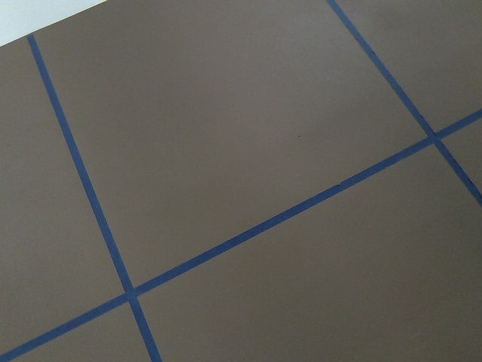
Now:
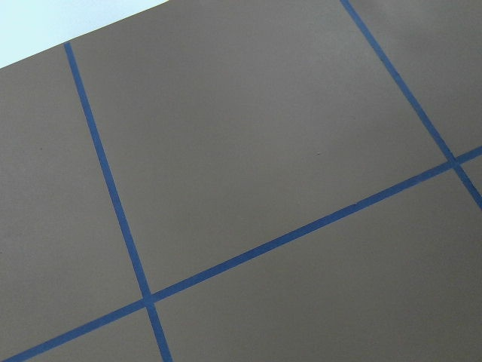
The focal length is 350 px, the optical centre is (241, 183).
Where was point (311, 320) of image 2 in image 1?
[299, 303]
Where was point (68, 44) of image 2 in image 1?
[32, 37]
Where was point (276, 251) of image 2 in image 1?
[261, 236]
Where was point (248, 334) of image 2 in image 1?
[236, 322]
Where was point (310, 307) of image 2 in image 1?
[298, 290]
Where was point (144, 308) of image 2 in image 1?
[127, 303]
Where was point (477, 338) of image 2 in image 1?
[466, 310]
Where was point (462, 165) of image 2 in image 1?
[442, 140]
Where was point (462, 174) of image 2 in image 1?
[441, 149]
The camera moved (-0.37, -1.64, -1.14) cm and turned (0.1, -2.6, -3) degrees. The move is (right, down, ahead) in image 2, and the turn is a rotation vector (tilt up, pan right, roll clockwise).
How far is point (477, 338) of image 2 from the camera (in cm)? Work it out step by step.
In image 1: (466, 310)
Lens distortion: small
With the camera's turn undone = (466, 310) rotated by (-0.1, 2.6, 3) degrees = (482, 327)
Parallax in y = 327 - 338 = -11 px
Pixels from centre = 327 - 183 = 144 px
Depth = (focal length · move down - pixels from centre · move ahead) / parallax = (350 · (-1.64) - 144 · (-1.14)) / (-11) = (-574 - (-164.16)) / (-11) = -409.84 / (-11) = 37.3 cm
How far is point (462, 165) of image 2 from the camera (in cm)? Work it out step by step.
In image 1: (442, 140)
Lens distortion: small
With the camera's turn undone = (442, 140) rotated by (-0.1, 2.6, 3) degrees = (466, 151)
Parallax in y = 151 - 165 = -14 px
Pixels from centre = 151 - 183 = -32 px
Depth = (focal length · move down - pixels from centre · move ahead) / parallax = (350 · (-1.64) - (-32) · (-1.14)) / (-14) = (-574 - 36.48) / (-14) = -610.48 / (-14) = 43.6 cm
